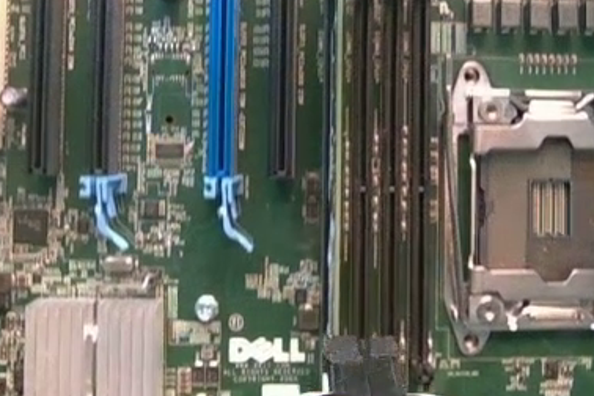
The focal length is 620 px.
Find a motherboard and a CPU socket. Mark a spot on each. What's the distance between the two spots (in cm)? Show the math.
Motherboard: pixel (178, 139), depth ≈ 22.0 cm
CPU socket: pixel (552, 201), depth ≈ 22.3 cm
Gap across the image ≈ 13.6 cm
Depth gap = 22.3 - 22.0 = 0.3 cm
Distance = √(gap across the image² + depth gap²) = √(13.6² + 0.3²) = 13.6 cm
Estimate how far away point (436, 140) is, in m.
0.22
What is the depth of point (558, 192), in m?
0.22
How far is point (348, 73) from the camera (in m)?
0.22
